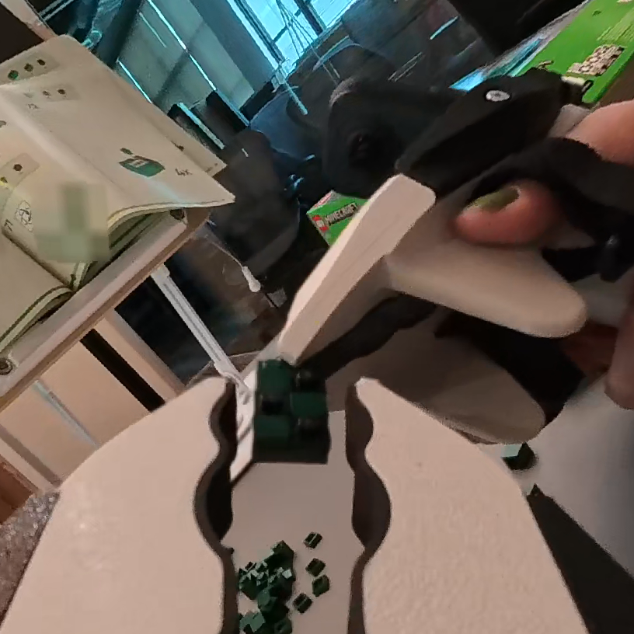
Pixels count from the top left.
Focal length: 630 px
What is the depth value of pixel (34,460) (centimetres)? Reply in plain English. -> Pixel (34,460) has a depth from the camera of 350.8 centimetres.
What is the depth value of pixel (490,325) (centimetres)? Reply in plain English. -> Pixel (490,325) has a depth from the camera of 19.4 centimetres.
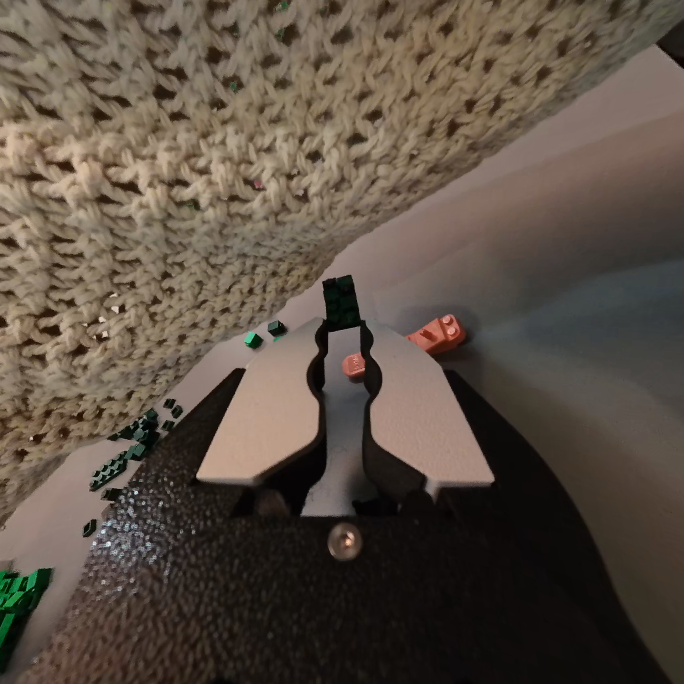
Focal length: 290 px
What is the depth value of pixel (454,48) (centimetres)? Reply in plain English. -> Pixel (454,48) has a depth from the camera of 6.2 centimetres.
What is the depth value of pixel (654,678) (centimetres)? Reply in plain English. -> Pixel (654,678) has a depth from the camera of 4.0 centimetres.
